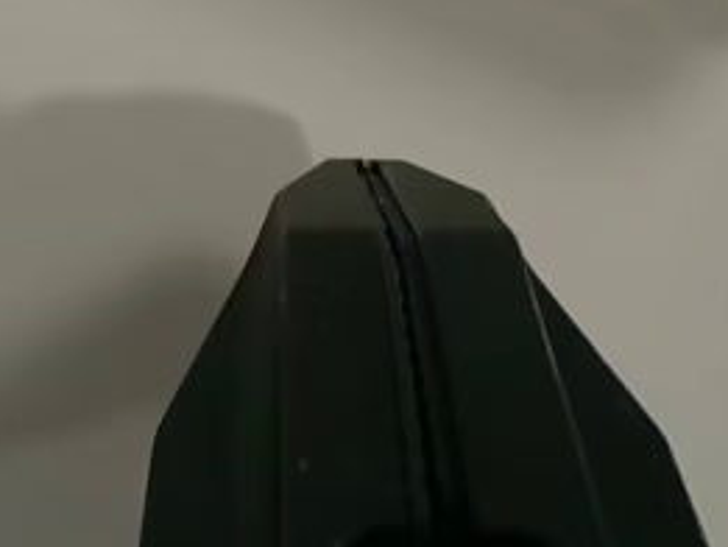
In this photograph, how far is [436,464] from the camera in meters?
0.064

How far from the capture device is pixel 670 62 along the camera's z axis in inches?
5.12

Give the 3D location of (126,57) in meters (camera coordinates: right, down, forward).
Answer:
(-0.022, -0.020, 0.101)

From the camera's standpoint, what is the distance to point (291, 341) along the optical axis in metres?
0.068

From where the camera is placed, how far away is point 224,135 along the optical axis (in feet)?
0.343

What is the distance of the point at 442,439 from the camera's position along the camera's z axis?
0.211ft

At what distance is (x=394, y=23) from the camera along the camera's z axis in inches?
4.46

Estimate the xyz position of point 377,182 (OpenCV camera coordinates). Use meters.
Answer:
(0.001, -0.007, 0.085)

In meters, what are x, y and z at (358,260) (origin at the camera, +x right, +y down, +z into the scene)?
(0.000, -0.001, 0.073)

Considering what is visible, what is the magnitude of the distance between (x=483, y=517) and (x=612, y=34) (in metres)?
0.081

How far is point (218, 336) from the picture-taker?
7.3cm

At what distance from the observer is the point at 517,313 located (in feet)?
0.227

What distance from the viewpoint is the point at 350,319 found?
70 millimetres
